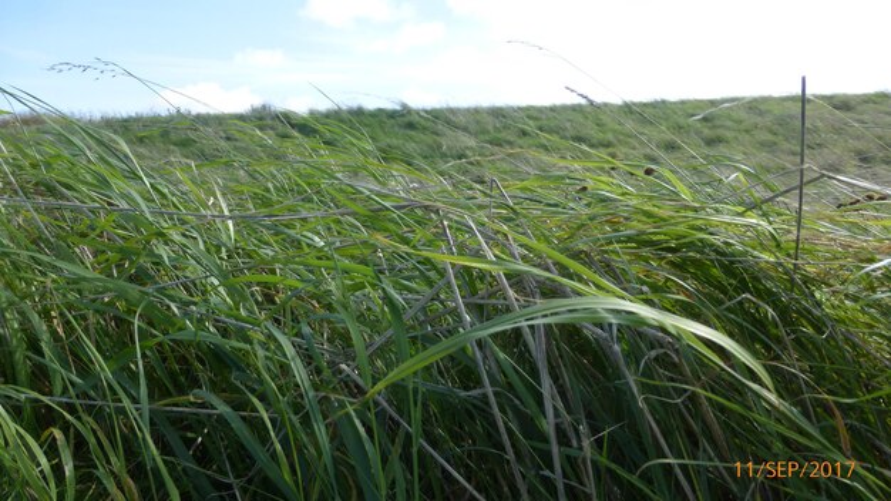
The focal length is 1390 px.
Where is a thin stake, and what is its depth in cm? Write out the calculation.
Location: (800, 180)
Opposite edges: (796, 276), (804, 78)
Apparent size = sqrt((804 - 796)**2 + (276 - 78)**2) = 198 px
Physical size ~ 45.0 cm
Distance = focal length * physical size / apparent size = 1390 * 45.0 / 198 = 315.9 cm
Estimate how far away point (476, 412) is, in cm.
303.3
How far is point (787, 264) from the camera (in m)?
3.214
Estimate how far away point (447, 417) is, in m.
3.061
